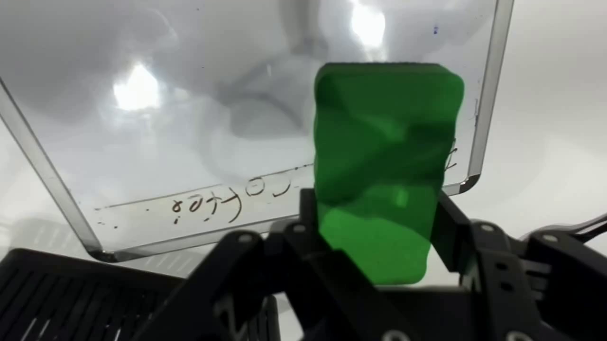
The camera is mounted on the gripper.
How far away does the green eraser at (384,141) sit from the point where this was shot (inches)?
5.5
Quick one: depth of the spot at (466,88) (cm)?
28.4
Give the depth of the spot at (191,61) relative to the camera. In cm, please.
24.1
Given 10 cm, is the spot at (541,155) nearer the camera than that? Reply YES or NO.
NO.
